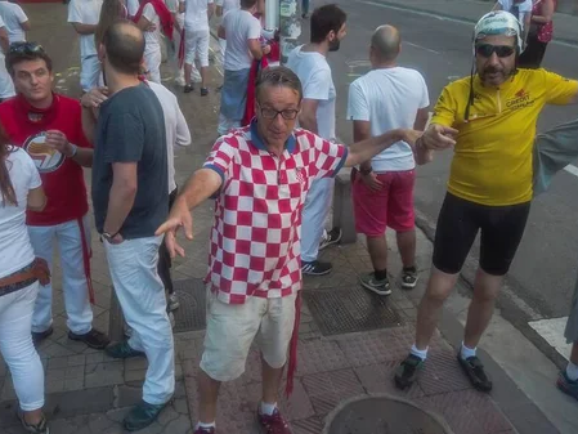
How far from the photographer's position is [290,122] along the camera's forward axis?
2.56 meters

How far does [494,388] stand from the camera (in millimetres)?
3669

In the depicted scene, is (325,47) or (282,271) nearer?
(282,271)

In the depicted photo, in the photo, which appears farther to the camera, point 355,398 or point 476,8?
point 476,8

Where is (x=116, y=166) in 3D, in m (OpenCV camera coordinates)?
(-0.76, -0.22, 2.77)

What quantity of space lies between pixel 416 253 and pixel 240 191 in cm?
309

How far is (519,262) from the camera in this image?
5.39m

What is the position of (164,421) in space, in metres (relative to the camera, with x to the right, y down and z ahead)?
(-0.66, 1.08, 3.33)

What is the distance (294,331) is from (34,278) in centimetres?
125

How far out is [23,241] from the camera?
2909mm

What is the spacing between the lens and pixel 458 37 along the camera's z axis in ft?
56.9

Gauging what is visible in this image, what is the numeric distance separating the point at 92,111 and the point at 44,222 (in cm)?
72

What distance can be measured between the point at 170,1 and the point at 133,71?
7788mm

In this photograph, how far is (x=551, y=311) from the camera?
15.2 feet

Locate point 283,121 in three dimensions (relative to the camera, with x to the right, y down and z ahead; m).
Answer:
(-0.02, -0.38, 2.53)

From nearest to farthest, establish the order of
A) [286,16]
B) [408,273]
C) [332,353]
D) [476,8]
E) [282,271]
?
[282,271] < [332,353] < [408,273] < [286,16] < [476,8]

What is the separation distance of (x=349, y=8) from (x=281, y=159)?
22652mm

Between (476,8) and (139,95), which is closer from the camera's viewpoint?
(139,95)

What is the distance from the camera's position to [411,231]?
15.0 ft

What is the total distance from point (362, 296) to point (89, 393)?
202cm

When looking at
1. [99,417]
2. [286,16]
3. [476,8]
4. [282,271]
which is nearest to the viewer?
[282,271]

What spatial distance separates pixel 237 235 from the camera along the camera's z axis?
8.64 ft

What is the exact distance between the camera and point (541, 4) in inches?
377
